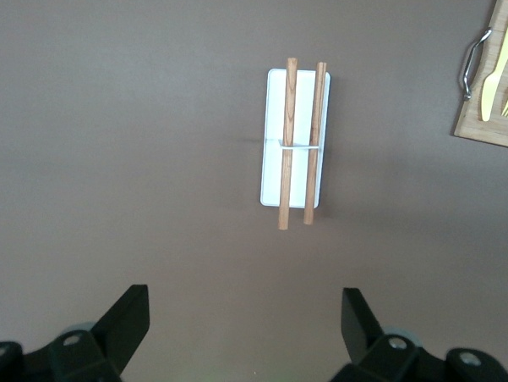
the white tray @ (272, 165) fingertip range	43 cm
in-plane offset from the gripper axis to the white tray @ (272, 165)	right by 2 cm / up by 5 cm
